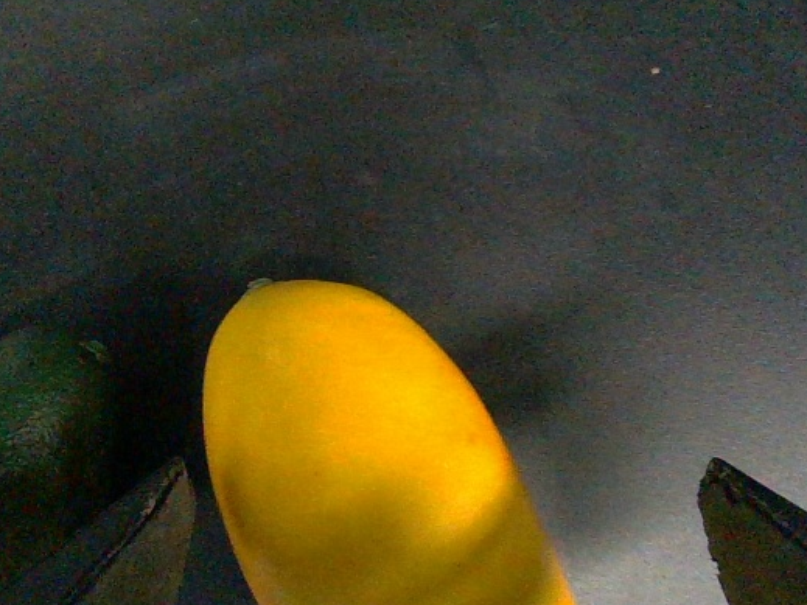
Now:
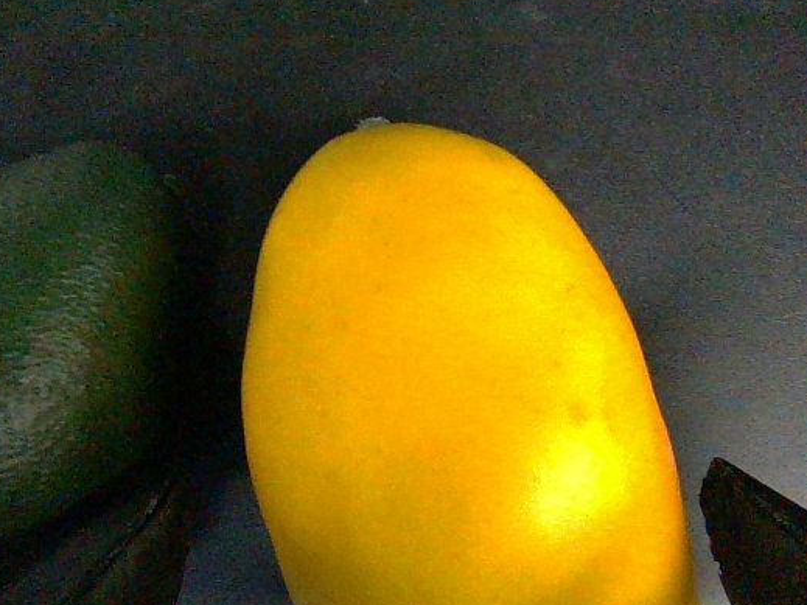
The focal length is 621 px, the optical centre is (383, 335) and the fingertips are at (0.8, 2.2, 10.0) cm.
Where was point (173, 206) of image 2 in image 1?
[98, 364]
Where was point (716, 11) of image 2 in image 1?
[503, 162]
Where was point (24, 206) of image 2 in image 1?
out of view
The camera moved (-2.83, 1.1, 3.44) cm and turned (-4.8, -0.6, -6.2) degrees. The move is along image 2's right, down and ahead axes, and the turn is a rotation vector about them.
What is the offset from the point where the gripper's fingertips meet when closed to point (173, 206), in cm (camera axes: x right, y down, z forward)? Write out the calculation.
In image 1: (98, 364)
Lens distortion: small
Without the rotation = (98, 364) rotated by (4.8, 0.6, 6.2) degrees = (107, 282)
Disparity in y = 282 - 206 = 76 px
Pixels from centre = 282 - 335 = -53 px
Depth = (focal length × move down - pixels from centre × move ahead) / disparity = (621 × 1.1 - (-53) × 3.44) / 76 = (683.1 - (-182.32)) / 76 = 865.42 / 76 = 11.4 cm
Right of the camera = (x - centre x) × depth / focal length = (173 - 383) × 11.4 / 621 = -3.9 cm
Down from the camera = (y - centre y) × depth / focal length = (206 - 335) × 11.4 / 621 = -2.4 cm
From the fingertips = (right, down, depth) - fingertips = (-3.9, -2.4, 11.4) - (0.8, 2.2, 10.0) = (-4.7, -4.6, 1.4) cm
If I closed now, would that point be between the fingertips? no
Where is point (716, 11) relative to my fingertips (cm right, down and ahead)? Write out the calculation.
In image 1: (503, 162)
Lens distortion: small
Without the rotation = (503, 162) rotated by (4.8, 0.6, 6.2) degrees = (534, 119)
Disparity in x = 534 - 716 = -182 px
Pixels from centre = 534 - 383 = 151 px
Depth = (focal length × move right - pixels from centre × move ahead) / disparity = (621 × (-2.83) - 151 × 3.44) / (-182) = (-1757.43 - 519.44) / (-182) = -2276.87 / (-182) = 12.5 cm
Right of the camera = (x - centre x) × depth / focal length = (716 - 383) × 12.5 / 621 = 6.7 cm
Down from the camera = (y - centre y) × depth / focal length = (11 - 335) × 12.5 / 621 = -6.5 cm
From the fingertips = (right, down, depth) - fingertips = (6.7, -6.5, 12.5) - (0.8, 2.2, 10.0) = (5.9, -8.7, 2.5) cm
If I closed now, would that point be between the fingertips? no
